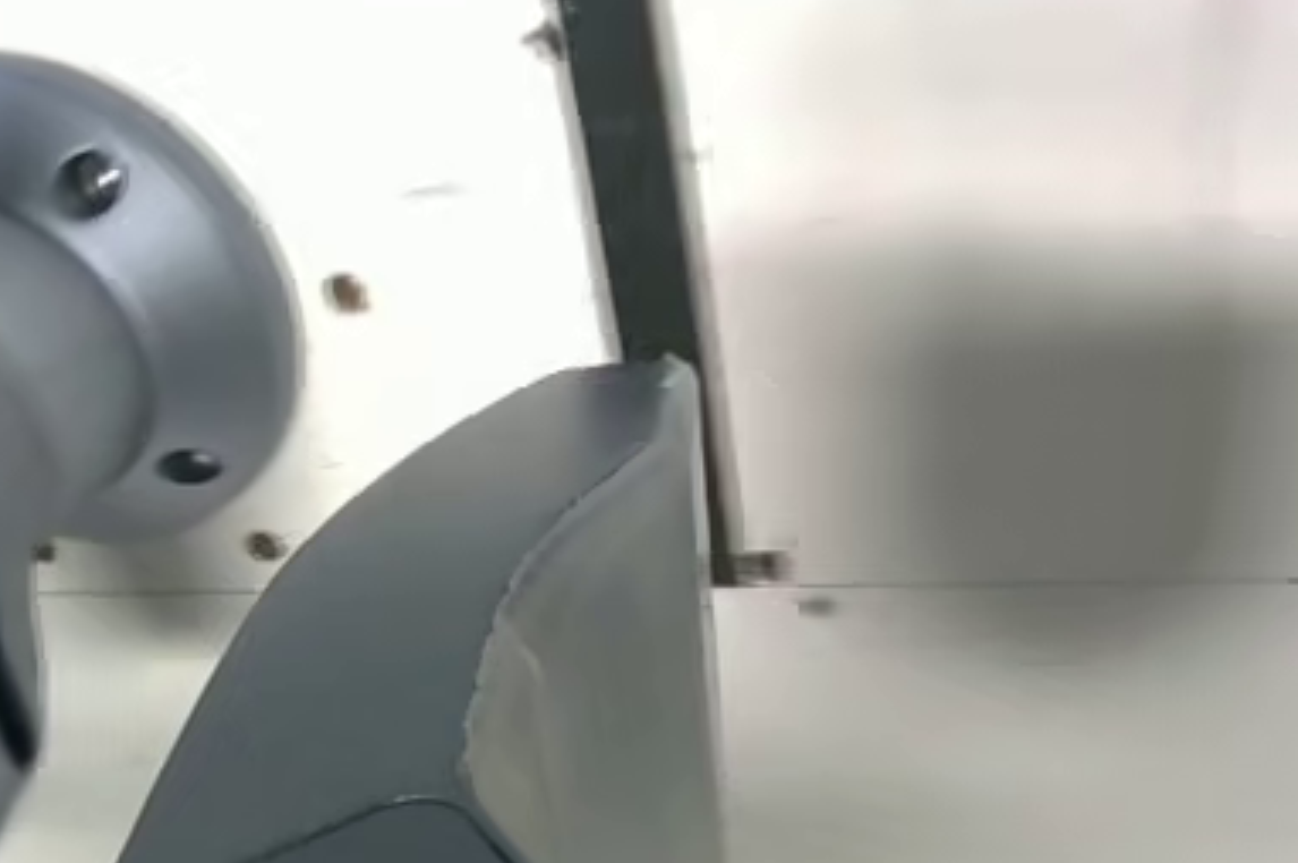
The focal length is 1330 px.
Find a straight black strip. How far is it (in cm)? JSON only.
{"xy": [609, 22], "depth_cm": 23.1}
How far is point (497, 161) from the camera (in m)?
0.25
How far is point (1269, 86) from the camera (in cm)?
21.9
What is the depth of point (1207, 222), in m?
0.23
